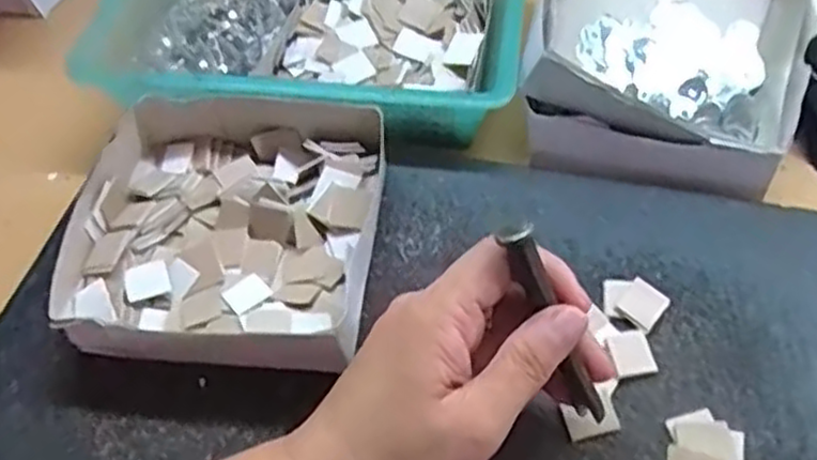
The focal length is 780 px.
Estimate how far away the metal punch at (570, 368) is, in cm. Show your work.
Edge pixels: (519, 225), (597, 423)
Physical size ≈ 8.1 cm
Size in the image = √((597 − 519)² + (423 − 225)²) = 213 px
Distance from the camera = focal length × physical size ÷ size in the image = 780 × 8.1 ÷ 213 = 29.7 cm
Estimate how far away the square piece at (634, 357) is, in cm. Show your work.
Edge pixels: (621, 332), (639, 375)
Physical size ≈ 2.1 cm
Size in the image = √((639 − 621)² + (375 − 332)²) = 47 px
Distance from the camera = focal length × physical size ÷ size in the image = 780 × 2.1 ÷ 47 = 34.9 cm
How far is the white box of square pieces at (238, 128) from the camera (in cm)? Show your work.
Edge pixels: (62, 238), (375, 238)
Physical size ≈ 15.2 cm
Size in the image = 375 − 62 = 313 px
Distance from the camera = focal length × physical size ÷ size in the image = 780 × 15.2 ÷ 313 = 37.9 cm
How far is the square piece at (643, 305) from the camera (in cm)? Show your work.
Edge pixels: (623, 291), (659, 318)
Physical size ≈ 2.1 cm
Size in the image = √((659 − 623)² + (318 − 291)²) = 45 px
Distance from the camera = focal length × physical size ÷ size in the image = 780 × 2.1 ÷ 45 = 36.4 cm
